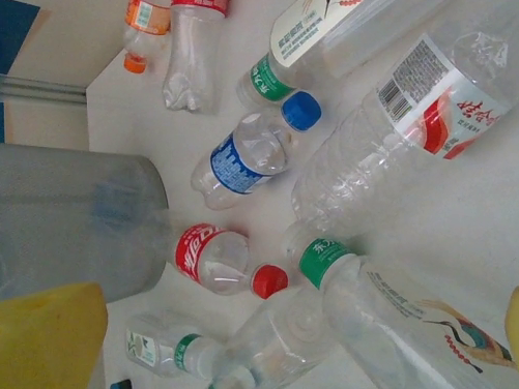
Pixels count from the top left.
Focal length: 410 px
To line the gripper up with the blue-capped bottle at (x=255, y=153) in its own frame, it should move 43mm left and 83mm down.
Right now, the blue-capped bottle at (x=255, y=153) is 267mm from the gripper tips.
